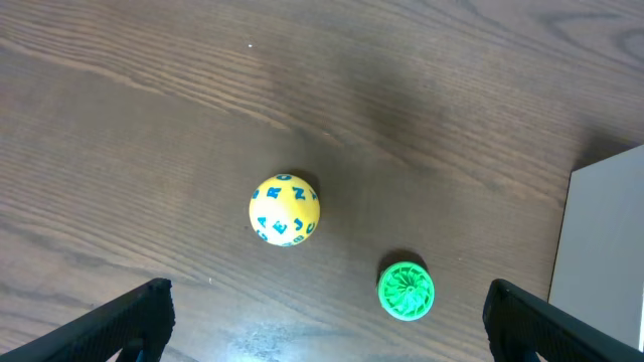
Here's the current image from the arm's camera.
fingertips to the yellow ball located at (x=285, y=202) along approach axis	17.4 centimetres.
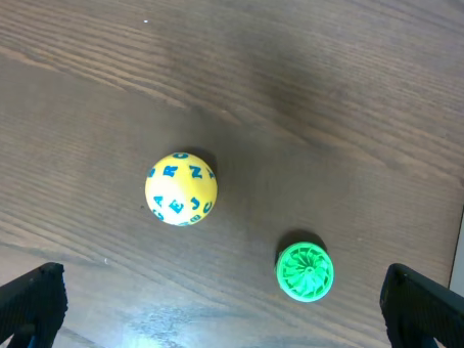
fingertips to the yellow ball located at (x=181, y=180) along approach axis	17.5 centimetres.
